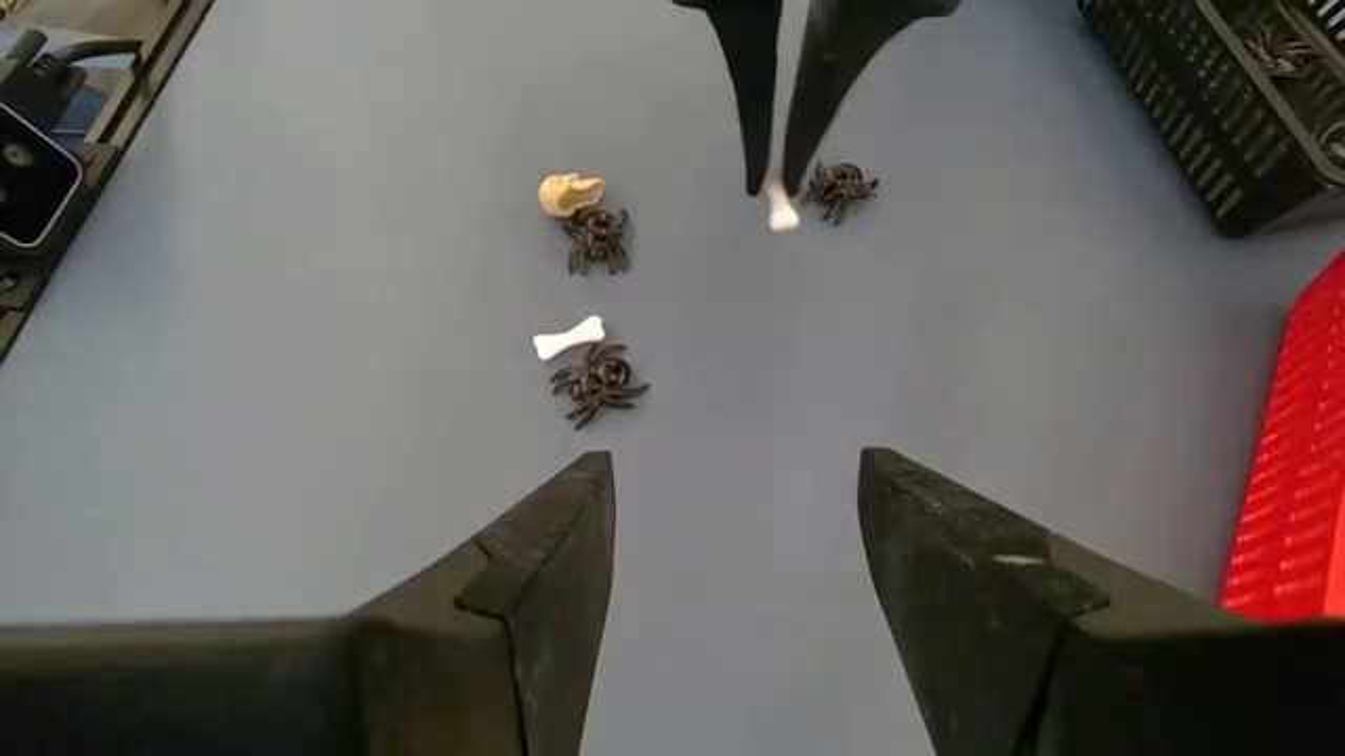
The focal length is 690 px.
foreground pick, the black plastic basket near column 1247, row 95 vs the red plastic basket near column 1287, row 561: the red plastic basket
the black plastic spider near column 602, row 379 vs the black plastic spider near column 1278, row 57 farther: the black plastic spider near column 1278, row 57
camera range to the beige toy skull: 0.26 m
